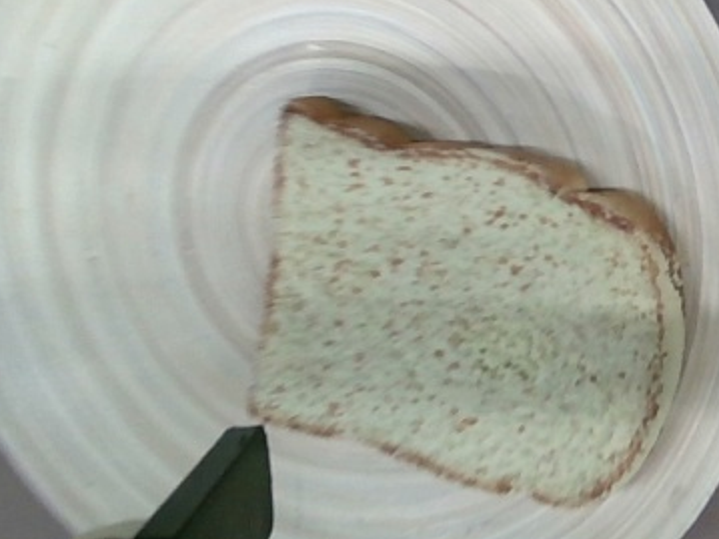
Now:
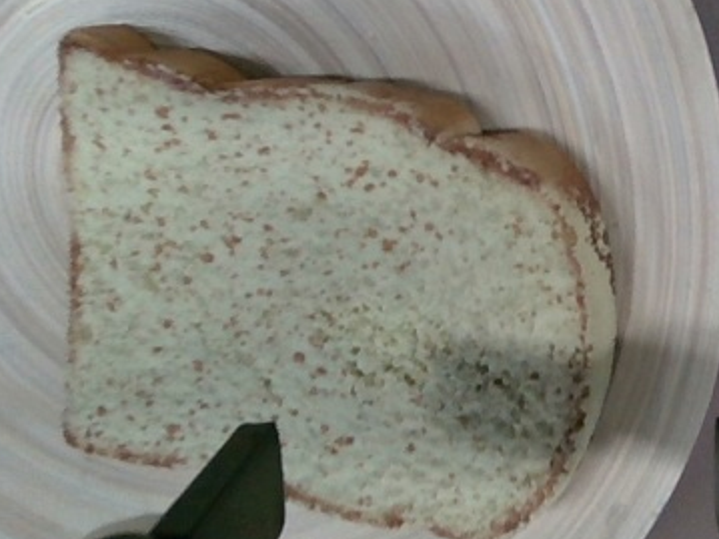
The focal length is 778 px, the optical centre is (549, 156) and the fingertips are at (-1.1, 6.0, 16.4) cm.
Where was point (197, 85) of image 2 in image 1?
[381, 144]
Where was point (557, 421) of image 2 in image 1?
[637, 411]
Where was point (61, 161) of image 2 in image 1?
[269, 195]
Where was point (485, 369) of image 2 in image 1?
[583, 368]
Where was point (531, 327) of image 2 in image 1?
[620, 337]
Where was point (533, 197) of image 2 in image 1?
[628, 238]
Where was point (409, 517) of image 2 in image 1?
[516, 485]
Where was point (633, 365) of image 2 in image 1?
[698, 370]
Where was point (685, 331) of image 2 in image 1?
out of view
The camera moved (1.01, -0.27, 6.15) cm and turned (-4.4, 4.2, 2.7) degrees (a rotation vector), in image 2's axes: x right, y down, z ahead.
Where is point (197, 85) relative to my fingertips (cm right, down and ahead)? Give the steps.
Match in image 1: (381, 144)
Lens distortion: small
With the camera's turn undone = (381, 144) rotated by (4.4, -4.2, -2.7) degrees = (318, 93)
Shift in x = 318 - 197 = 121 px
Pixels from centre = 318 - 549 = -231 px
Depth = (focal length × move right - pixels from centre × move ahead) / shift = (778 × 1.01 - (-231) × 6.15) / 121 = (785.78 - (-1420.65)) / 121 = 2206.43 / 121 = 18.2 cm
Right of the camera = (x - centre x) × depth / focal length = (197 - 549) × 18.2 / 778 = -8.2 cm
Down from the camera = (y - centre y) × depth / focal length = (85 - 156) × 18.2 / 778 = -1.7 cm
From the fingertips = (right, down, depth) - fingertips = (-8.2, -1.7, 18.2) - (-1.1, 6.0, 16.4) = (-7.1, -7.7, 1.8) cm
Between the fingers? no
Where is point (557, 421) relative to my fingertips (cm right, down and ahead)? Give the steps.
Match in image 1: (637, 411)
Lens distortion: small
With the camera's turn undone = (637, 411) rotated by (4.4, -4.2, -2.7) degrees = (589, 342)
Shift in y = 342 - 421 = -79 px
Pixels from centre = 342 - 156 = 186 px
Depth = (focal length × move down - pixels from centre × move ahead) / shift = (778 × (-0.27) - 186 × 6.15) / (-79) = (-210.06 - 1143.9) / (-79) = -1353.96 / (-79) = 17.1 cm
Right of the camera = (x - centre x) × depth / focal length = (557 - 549) × 17.1 / 778 = 0.2 cm
Down from the camera = (y - centre y) × depth / focal length = (421 - 156) × 17.1 / 778 = 5.8 cm
From the fingertips = (right, down, depth) - fingertips = (0.2, 5.8, 17.1) - (-1.1, 6.0, 16.4) = (1.3, -0.2, 0.7) cm
Between the fingers? maybe
